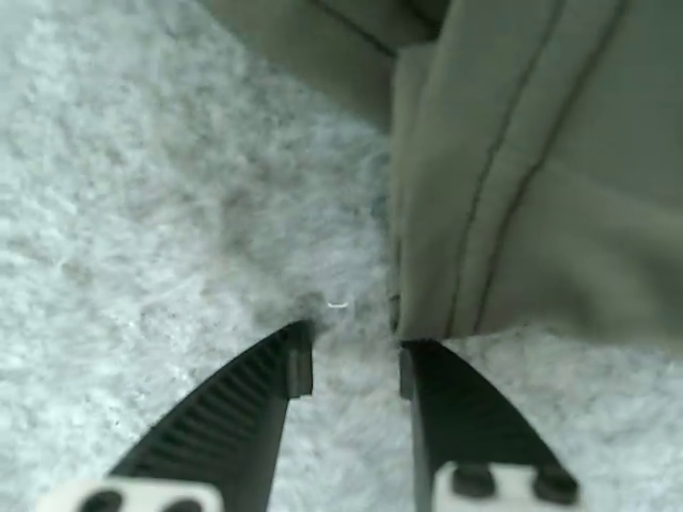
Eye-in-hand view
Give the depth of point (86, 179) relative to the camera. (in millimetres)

97 millimetres

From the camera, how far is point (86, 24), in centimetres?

8.2 centimetres

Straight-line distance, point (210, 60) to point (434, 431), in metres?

0.078 metres

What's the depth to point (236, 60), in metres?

0.086 metres

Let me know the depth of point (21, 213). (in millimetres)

100 millimetres

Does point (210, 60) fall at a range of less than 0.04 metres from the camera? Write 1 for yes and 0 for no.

0

